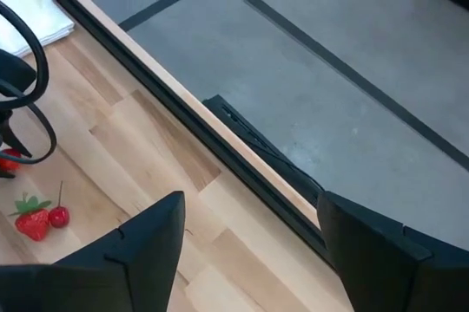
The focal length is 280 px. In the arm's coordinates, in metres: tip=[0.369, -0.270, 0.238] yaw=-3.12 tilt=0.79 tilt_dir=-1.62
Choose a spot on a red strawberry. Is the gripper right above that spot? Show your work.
Red strawberry: pixel (31, 222)
Going straight down, the gripper lands at: (227, 256)
Error right in the picture ≈ -0.208 m
Error up in the picture ≈ 0.030 m
Picture right, in the arm's axes = (cos(yaw), sin(yaw)) = (cos(-3.12), sin(-3.12)) = (-1.000, -0.022)
Picture up, in the arm's axes = (-sin(yaw), cos(yaw)) = (0.022, -1.000)
Move = error right × picture right + error up × picture up = -0.208 × (-1.000, -0.022) + 0.030 × (0.022, -1.000) = (0.209, -0.025) m
Target = tip + move = (0.369, -0.270) + (0.209, -0.025) = (0.578, -0.295) m
Length of the move = √(0.209² + (-0.025)²) = 0.210 m
Lined up (within 0.02 m)? 0.210 ≥ 0.02, so no
